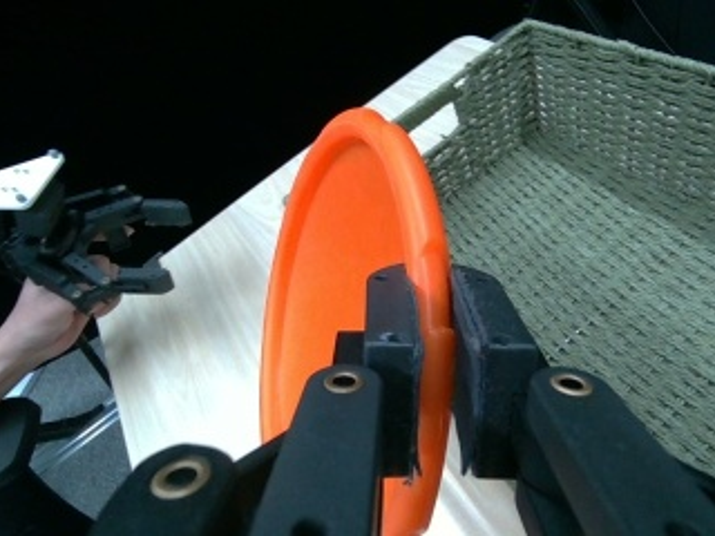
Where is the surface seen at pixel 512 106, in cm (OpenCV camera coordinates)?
(14.4, -15.0, 44.2)

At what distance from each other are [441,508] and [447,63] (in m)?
0.532

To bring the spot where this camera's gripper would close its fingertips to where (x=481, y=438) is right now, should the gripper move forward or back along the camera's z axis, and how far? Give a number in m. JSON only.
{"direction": "back", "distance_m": 0.039}

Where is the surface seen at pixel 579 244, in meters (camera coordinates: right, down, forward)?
(0.181, -0.019, 0.387)

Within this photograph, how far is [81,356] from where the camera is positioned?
1718mm

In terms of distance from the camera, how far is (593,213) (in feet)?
1.311

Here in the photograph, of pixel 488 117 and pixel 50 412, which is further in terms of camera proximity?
pixel 50 412

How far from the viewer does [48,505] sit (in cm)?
55.9

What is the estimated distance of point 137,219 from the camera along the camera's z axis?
450 mm

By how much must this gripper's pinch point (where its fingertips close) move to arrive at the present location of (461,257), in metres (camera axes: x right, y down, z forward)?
(0.078, -0.015, 0.313)

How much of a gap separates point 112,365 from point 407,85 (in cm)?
49.0

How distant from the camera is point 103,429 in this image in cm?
145.5

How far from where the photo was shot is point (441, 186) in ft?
1.505

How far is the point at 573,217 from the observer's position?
40.5 cm

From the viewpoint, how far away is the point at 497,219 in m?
0.435

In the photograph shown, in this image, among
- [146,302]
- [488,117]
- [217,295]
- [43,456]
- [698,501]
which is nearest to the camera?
[698,501]

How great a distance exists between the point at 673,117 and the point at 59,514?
0.734 meters

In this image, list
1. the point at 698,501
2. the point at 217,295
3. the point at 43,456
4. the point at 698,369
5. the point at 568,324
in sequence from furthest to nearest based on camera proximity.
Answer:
the point at 43,456
the point at 217,295
the point at 568,324
the point at 698,369
the point at 698,501

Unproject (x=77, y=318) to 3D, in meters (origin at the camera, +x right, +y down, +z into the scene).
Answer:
(-0.266, 0.048, 0.473)

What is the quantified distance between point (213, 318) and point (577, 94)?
1.345 feet

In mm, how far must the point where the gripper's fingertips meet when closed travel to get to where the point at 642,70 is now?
325

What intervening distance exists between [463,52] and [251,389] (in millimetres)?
496

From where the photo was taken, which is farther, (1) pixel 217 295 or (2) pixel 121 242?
(1) pixel 217 295

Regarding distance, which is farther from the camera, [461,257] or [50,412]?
[50,412]

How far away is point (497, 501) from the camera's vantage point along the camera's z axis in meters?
0.308

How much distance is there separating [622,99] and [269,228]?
37.9 cm

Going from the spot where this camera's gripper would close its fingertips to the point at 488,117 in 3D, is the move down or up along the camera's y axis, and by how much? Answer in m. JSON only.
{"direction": "up", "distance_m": 0.144}
